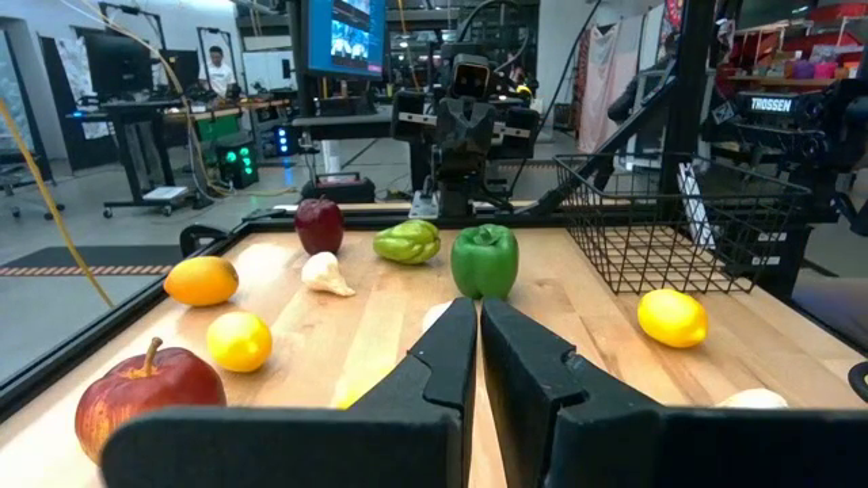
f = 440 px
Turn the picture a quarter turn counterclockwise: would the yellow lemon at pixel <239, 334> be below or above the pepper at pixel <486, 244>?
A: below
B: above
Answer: A
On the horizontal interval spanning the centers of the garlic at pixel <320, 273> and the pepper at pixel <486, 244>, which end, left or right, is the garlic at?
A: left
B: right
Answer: A
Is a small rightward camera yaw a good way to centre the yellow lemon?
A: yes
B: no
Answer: B
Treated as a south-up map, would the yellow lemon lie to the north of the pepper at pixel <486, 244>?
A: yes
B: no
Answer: A
